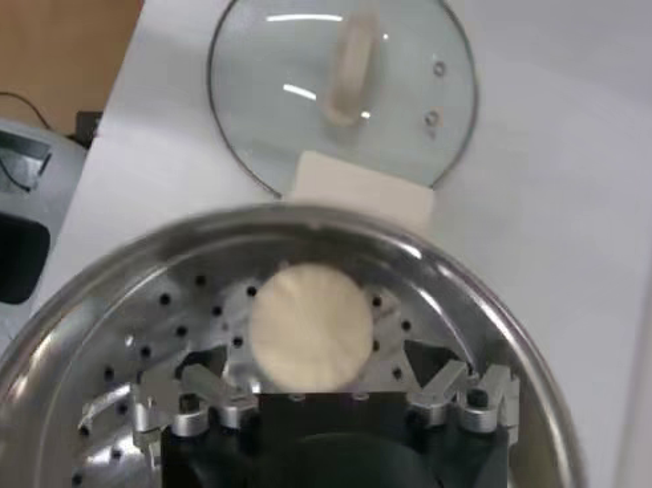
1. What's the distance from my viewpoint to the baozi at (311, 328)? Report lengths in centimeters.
23.9 cm
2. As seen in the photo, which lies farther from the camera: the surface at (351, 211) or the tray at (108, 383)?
The tray at (108, 383)
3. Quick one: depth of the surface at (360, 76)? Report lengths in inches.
15.1 in
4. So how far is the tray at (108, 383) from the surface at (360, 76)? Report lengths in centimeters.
31.0 cm
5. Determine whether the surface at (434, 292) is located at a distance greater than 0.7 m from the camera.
Nope
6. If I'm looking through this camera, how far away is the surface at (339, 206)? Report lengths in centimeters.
21.9 cm
